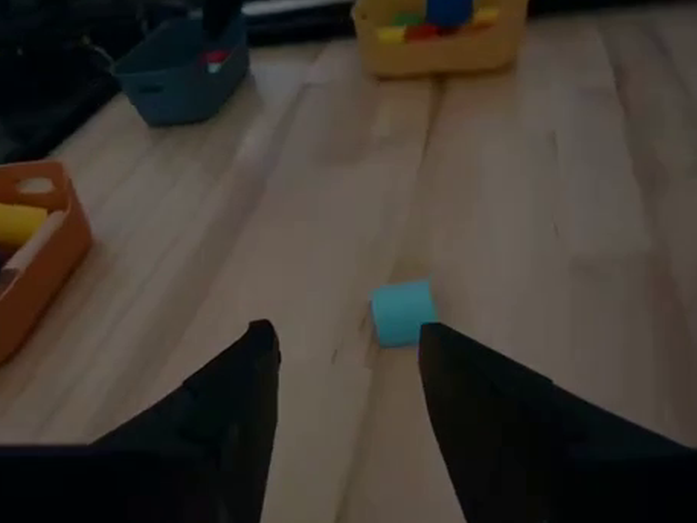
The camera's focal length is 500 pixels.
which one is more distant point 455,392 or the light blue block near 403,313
The light blue block near 403,313
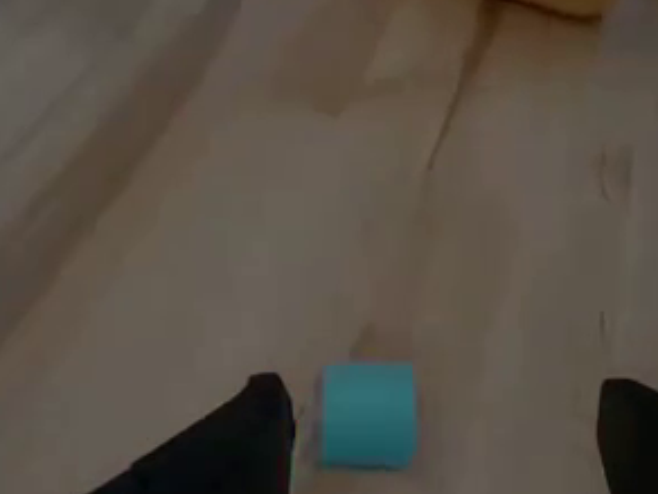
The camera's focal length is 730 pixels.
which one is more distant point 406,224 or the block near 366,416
Point 406,224
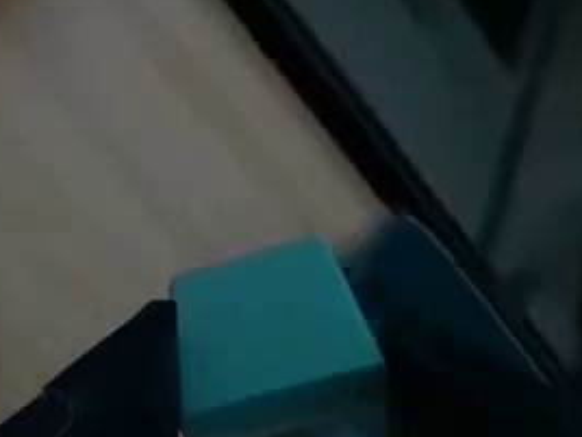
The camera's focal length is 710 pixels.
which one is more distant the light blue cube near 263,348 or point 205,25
Point 205,25
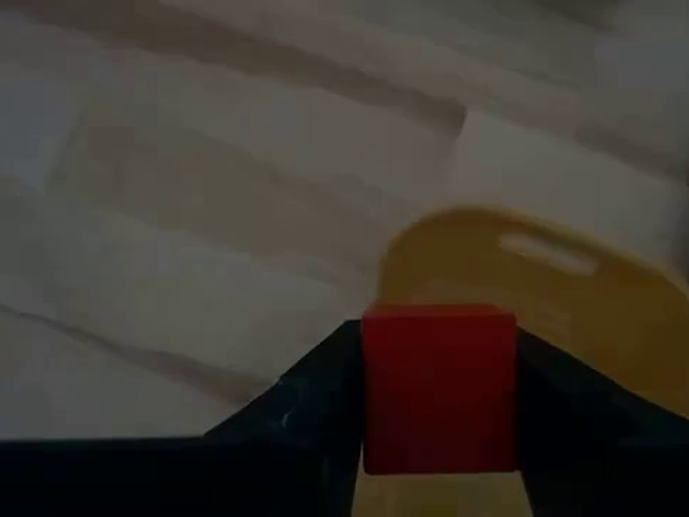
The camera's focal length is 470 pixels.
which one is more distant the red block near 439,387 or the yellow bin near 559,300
The yellow bin
